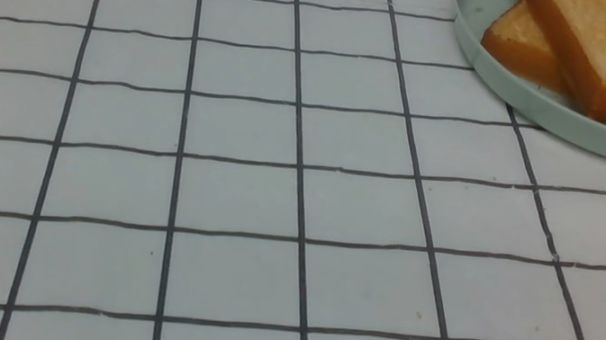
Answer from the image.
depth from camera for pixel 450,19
Somewhere near 0.419 m.
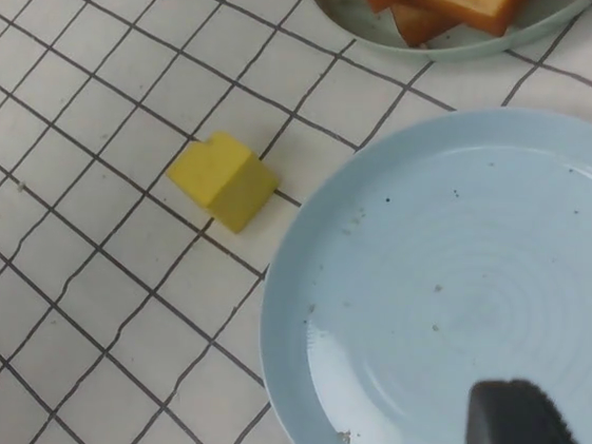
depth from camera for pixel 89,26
Somewhere near 0.620 m.
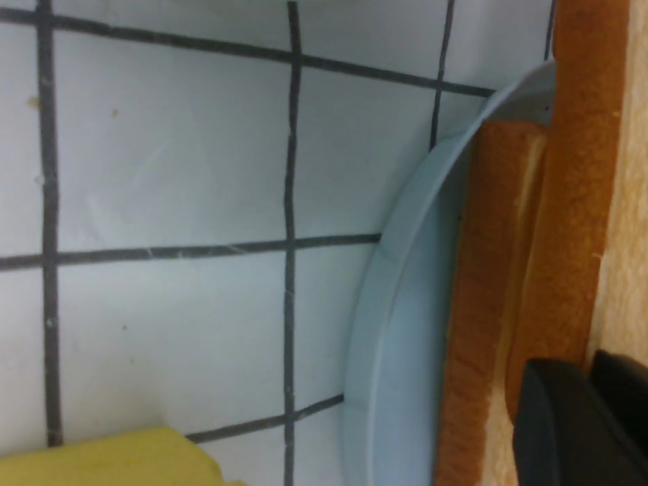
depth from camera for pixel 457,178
Somewhere near 0.160 m.
